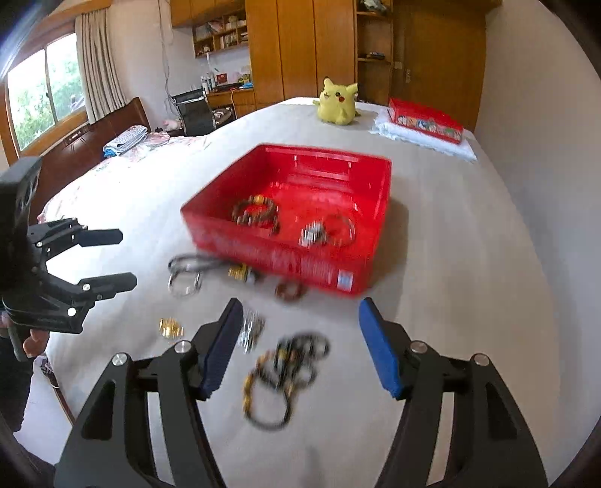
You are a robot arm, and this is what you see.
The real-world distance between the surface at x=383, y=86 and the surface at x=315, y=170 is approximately 213.6 centimetres.
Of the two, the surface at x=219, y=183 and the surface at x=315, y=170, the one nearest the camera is the surface at x=219, y=183.
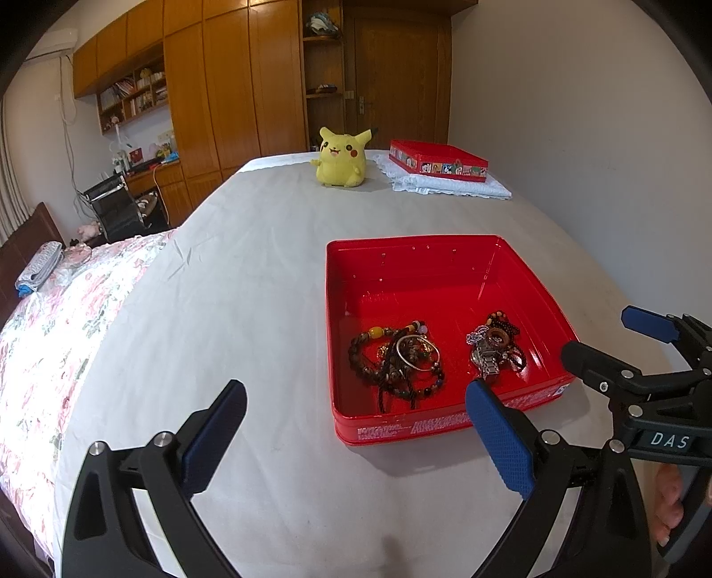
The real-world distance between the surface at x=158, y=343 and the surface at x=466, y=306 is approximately 41.7 centimetres.
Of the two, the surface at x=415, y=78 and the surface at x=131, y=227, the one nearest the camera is the surface at x=131, y=227.
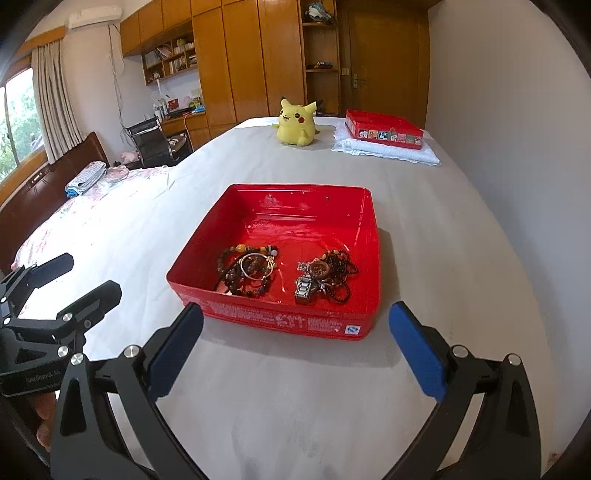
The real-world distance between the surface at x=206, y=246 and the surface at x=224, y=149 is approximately 55.0 centimetres.
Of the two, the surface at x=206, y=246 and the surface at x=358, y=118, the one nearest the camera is the surface at x=206, y=246.
